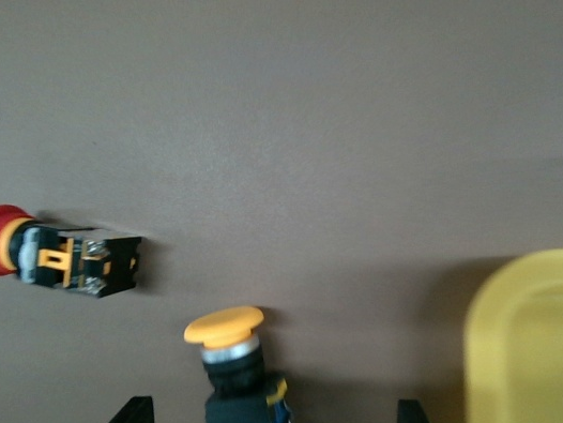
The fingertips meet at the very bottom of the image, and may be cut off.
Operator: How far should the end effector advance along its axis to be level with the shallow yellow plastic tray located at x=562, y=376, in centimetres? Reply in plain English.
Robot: In the pointing direction, the distance still to close between the jaws and the shallow yellow plastic tray located at x=562, y=376 is 2.9 centimetres.
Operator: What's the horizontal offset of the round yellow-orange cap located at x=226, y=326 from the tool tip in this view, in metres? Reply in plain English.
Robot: The lateral offset of the round yellow-orange cap located at x=226, y=326 from the gripper fingertips is 0.027 metres left.
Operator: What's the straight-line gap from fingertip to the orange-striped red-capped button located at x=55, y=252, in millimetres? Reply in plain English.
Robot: The distance separating the orange-striped red-capped button located at x=55, y=252 from the fingertips is 132 millimetres.
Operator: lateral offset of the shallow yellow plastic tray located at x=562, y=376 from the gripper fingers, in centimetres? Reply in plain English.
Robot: The left/right displacement of the shallow yellow plastic tray located at x=562, y=376 relative to the tool tip is 13.1 centimetres right.
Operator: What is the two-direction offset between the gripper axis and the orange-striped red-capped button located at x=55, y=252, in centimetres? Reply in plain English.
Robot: The sideways and vertical offset from the gripper's axis to the orange-striped red-capped button located at x=55, y=252 is 11.0 centimetres left and 5.9 centimetres up.
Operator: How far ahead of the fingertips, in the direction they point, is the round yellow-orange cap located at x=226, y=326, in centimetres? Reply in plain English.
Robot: The round yellow-orange cap located at x=226, y=326 lies ahead of the gripper tips, along the gripper axis, by 3.4 centimetres.
